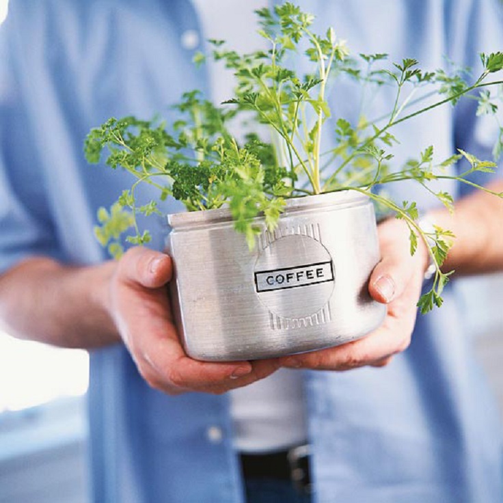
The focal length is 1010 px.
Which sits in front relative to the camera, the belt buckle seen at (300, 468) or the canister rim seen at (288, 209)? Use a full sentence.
For the belt buckle seen at (300, 468) versus the canister rim seen at (288, 209), closer to the camera is the canister rim.
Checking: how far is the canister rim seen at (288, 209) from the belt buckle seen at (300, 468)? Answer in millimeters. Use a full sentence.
The segment joining the canister rim seen at (288, 209) and the belt buckle seen at (300, 468) has a length of 444 mm.
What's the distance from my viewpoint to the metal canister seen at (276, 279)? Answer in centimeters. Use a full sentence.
The depth of the metal canister seen at (276, 279) is 62.8 cm.
